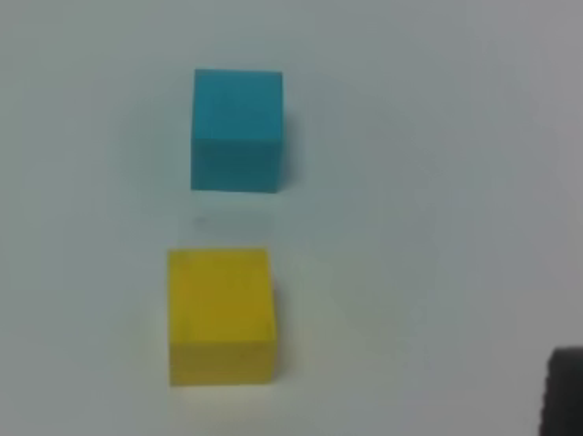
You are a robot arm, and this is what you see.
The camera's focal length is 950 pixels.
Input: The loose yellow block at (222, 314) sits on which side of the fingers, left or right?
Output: right
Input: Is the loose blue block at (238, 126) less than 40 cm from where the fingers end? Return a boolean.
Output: true
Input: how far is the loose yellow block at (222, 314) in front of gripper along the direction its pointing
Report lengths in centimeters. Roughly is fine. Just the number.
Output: 21
